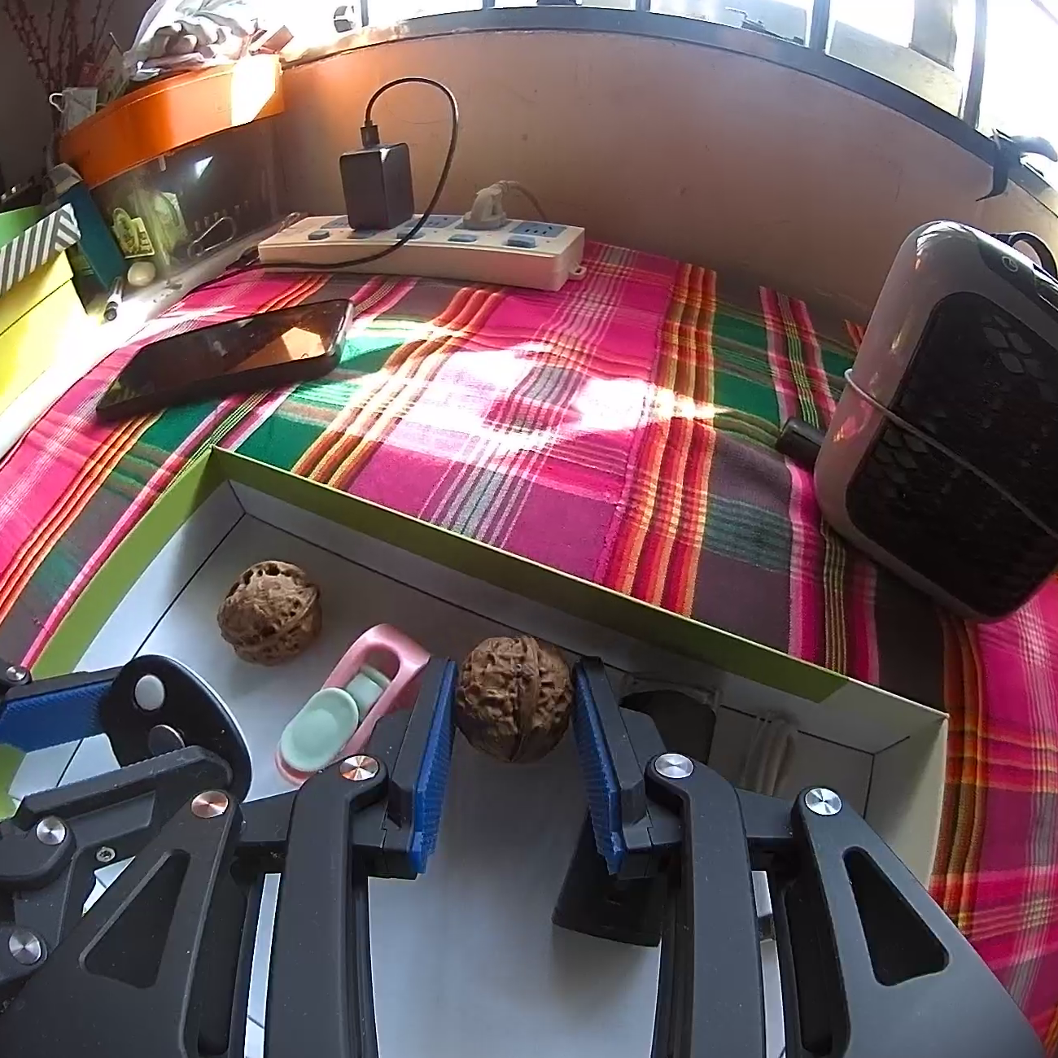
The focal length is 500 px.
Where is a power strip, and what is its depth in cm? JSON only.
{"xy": [533, 255], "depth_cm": 26.8}
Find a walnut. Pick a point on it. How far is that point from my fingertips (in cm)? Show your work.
Where the fingertips would meet: pixel (513, 683), depth ≈ 12.9 cm
Walnut: pixel (514, 684), depth ≈ 10.6 cm
Ahead = object depth - fingertip depth = 10.6 - 12.9 = -2.3 cm
Right of the fingertips ≈ 0.0 cm
Down from the fingertips ≈ -0.6 cm
Distance = √(ahead² + right² + down²) = √((-2.3)² + 0.0² + (-0.6)²) = 2.4 cm
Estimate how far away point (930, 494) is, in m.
0.122
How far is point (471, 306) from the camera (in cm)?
26.9
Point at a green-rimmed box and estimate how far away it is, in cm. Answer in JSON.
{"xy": [229, 512], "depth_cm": 16.3}
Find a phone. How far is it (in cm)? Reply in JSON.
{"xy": [279, 347], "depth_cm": 22.8}
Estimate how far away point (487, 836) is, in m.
0.111
